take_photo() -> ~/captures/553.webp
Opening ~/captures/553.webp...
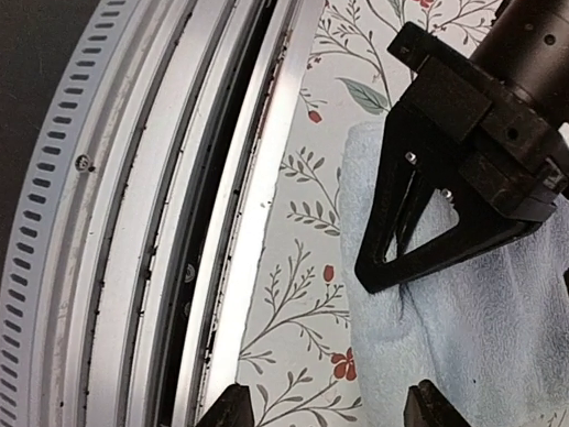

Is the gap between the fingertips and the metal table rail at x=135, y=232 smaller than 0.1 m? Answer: No
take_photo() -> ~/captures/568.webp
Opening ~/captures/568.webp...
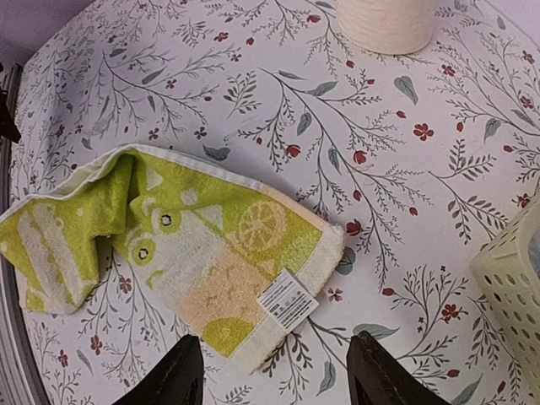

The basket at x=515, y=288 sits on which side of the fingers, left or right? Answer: Right
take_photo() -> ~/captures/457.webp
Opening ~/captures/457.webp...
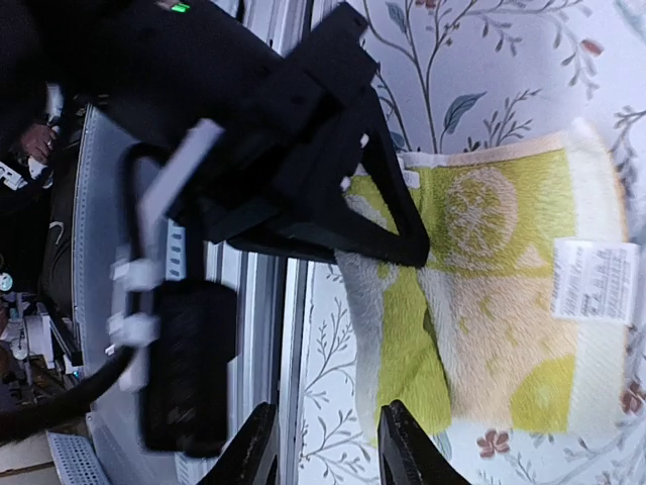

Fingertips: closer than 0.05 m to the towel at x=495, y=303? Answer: No
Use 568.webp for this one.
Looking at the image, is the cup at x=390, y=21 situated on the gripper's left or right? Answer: Right
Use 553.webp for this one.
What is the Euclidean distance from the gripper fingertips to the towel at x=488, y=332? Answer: 0.121 m
